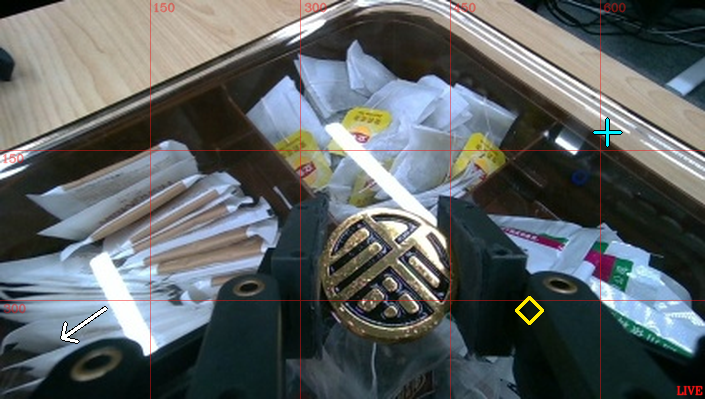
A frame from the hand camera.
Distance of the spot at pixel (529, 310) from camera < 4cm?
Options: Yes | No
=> No
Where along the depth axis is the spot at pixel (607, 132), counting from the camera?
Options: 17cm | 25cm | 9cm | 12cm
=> 17cm
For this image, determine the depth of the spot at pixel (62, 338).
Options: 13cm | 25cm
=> 13cm
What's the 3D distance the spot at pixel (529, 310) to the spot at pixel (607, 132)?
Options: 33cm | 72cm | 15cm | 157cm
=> 15cm
